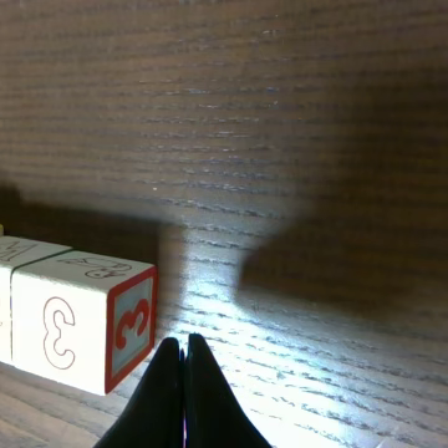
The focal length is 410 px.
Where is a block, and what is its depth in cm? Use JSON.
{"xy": [84, 293], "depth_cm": 9.9}
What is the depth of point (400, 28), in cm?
9.2
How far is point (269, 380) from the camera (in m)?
0.115
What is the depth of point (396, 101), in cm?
9.4
